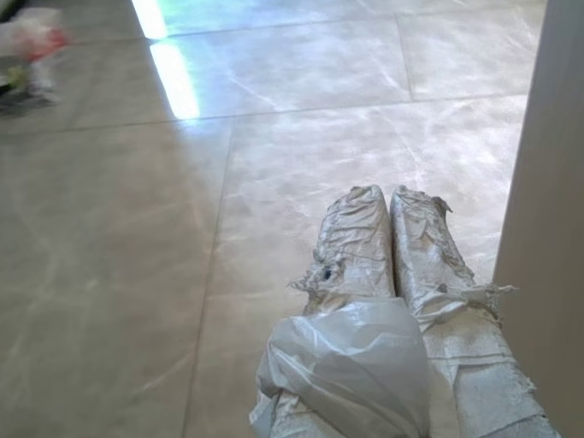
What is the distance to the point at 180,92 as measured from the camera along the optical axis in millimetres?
1428

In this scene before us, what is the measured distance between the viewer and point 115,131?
1351mm

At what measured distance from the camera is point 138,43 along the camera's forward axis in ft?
5.36

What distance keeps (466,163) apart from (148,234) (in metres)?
0.65

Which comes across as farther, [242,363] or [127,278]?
[127,278]

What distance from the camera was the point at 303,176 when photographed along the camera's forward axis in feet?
3.78

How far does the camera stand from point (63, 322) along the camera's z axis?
3.198 ft

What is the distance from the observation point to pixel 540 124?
269 millimetres

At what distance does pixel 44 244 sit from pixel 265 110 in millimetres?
559

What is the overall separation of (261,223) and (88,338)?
0.36 metres

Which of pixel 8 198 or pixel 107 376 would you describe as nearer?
pixel 107 376

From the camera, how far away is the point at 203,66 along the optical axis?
1500 millimetres

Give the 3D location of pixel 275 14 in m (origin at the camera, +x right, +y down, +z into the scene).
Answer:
(-0.046, -0.596, 1.651)

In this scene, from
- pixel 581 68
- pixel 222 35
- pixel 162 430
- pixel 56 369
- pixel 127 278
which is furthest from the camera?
pixel 222 35

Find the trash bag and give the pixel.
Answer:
(349, 371)

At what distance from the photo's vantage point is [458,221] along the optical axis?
3.328ft

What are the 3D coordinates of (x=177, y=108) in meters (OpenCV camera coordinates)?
(-0.277, -0.267, 1.381)

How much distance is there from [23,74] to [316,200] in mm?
823
